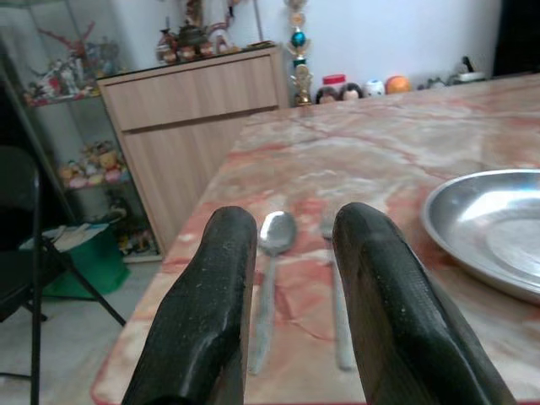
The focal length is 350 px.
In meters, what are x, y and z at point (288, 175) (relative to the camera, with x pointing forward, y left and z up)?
(0.524, -0.025, 0.041)

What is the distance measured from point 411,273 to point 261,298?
0.753 ft

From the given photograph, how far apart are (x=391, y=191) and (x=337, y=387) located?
0.270 metres

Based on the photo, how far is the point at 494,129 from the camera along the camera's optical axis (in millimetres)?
568

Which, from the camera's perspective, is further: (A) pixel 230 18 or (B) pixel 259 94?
(A) pixel 230 18

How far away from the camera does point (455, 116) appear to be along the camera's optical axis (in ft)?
2.190

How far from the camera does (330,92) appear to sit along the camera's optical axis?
4.738 ft

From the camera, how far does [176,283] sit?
0.218 ft

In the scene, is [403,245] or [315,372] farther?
[315,372]

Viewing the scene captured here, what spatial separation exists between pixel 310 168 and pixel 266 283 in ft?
0.911

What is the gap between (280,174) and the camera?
1.763 feet

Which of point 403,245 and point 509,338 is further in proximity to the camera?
point 509,338

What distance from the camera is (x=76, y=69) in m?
1.426

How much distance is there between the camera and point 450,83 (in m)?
1.520

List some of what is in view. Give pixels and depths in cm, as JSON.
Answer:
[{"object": "spoon", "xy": [272, 262], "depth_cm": 32.7}]

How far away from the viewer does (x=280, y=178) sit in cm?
51.9

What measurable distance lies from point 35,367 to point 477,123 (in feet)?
4.003

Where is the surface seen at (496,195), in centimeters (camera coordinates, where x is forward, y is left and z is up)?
(33.7, -22.4, 0.7)
